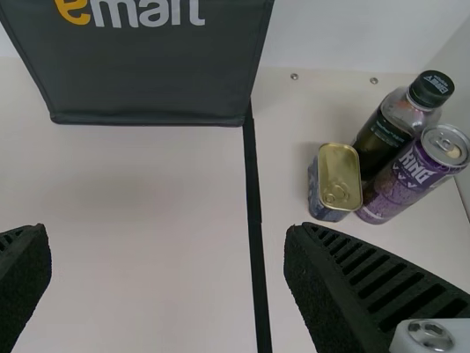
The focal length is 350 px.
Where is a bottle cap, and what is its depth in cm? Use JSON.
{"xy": [431, 88], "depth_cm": 36.8}
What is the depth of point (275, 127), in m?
0.542
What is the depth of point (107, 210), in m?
0.467
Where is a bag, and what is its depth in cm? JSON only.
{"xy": [108, 62], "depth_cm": 40.7}
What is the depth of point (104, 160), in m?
0.500
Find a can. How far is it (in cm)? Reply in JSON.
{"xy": [436, 156], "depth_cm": 34.8}
